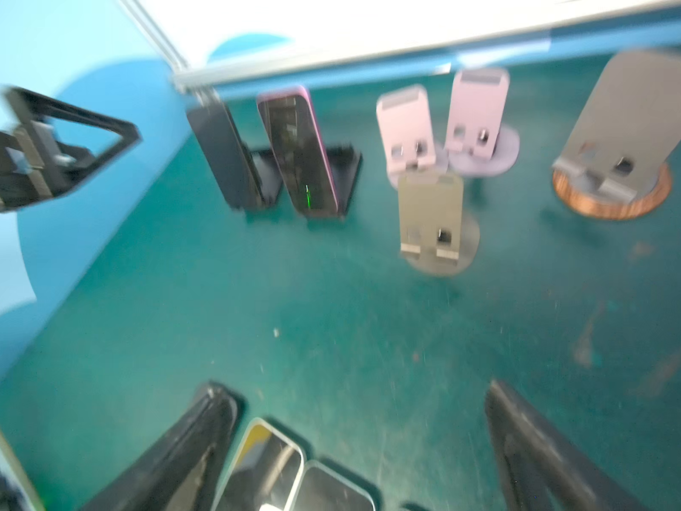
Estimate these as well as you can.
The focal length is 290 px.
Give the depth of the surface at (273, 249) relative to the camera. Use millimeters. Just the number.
419
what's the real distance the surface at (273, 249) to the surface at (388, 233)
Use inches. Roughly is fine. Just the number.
7
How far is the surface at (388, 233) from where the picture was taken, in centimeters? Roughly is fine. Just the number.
35
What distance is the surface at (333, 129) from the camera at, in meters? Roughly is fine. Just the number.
0.50
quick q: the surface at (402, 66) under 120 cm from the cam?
Yes
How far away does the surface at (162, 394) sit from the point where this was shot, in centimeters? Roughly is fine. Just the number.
38
